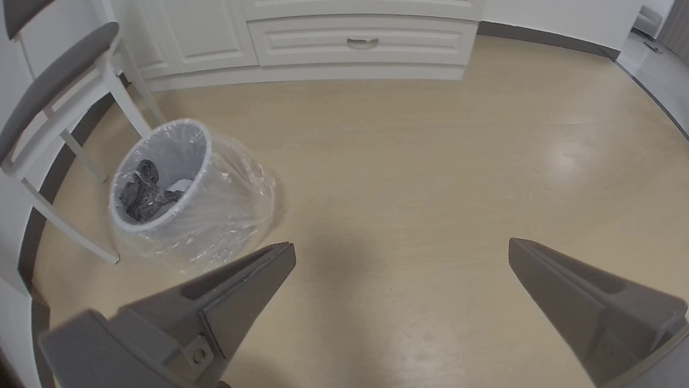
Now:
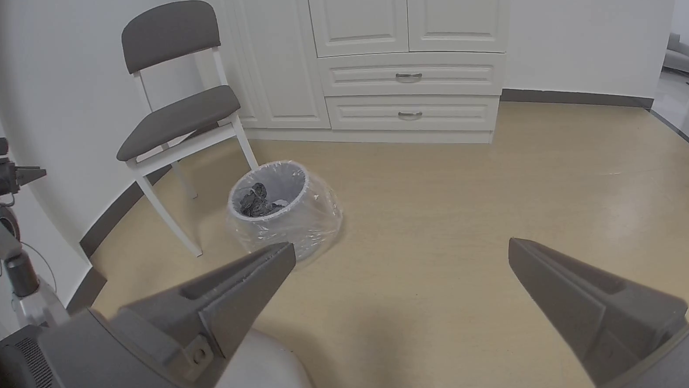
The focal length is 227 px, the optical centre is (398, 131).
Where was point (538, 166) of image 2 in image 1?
[517, 110]
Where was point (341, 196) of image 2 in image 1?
[275, 157]
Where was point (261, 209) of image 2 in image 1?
[151, 204]
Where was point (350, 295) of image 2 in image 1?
[303, 301]
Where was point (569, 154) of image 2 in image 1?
[546, 99]
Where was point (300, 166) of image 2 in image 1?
[200, 127]
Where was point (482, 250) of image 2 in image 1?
[467, 220]
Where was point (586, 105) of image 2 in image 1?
[555, 47]
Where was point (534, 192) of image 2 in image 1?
[516, 142]
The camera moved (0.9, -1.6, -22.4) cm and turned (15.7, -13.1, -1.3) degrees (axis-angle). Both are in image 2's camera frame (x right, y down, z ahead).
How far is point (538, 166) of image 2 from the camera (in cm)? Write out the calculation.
In image 1: (517, 110)
Lens distortion: too large to triangulate
Depth by eye ≈ 90.3 cm
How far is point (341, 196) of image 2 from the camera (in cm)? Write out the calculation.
In image 1: (275, 157)
Lens distortion: too large to triangulate
Depth by eye ≈ 83.3 cm
